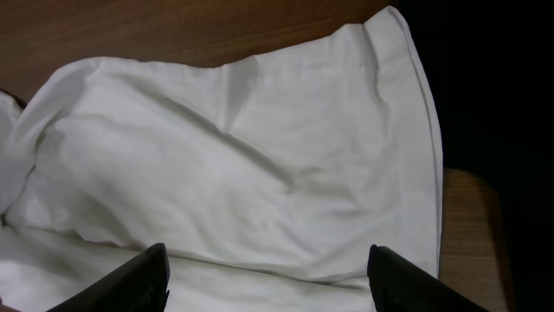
> How far forward until the jaws are level with the white garment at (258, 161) in inches? Format: JSON
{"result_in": 6.4}
> In the left-right direction, how far is the white garment from the fingers in inches? Format: JSON Count right as positive.
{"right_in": -0.6}
